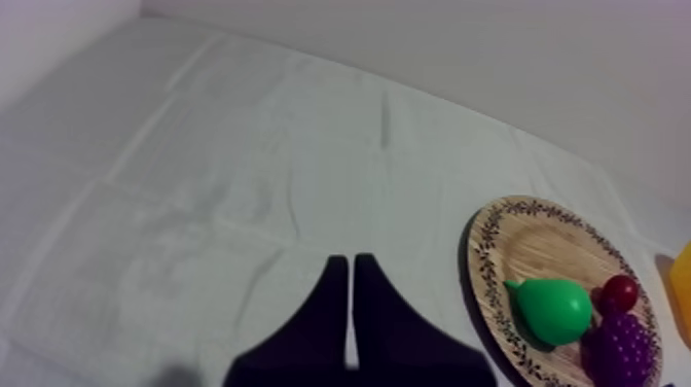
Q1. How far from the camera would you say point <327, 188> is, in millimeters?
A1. 428 millimeters

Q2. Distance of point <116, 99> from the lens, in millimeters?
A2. 444 millimeters

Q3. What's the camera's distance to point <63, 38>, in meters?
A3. 0.447 meters

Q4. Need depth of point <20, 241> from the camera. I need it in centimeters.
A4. 27.7 centimeters

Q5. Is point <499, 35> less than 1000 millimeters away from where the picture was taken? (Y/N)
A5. Y

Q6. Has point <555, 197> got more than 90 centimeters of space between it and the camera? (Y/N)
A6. N

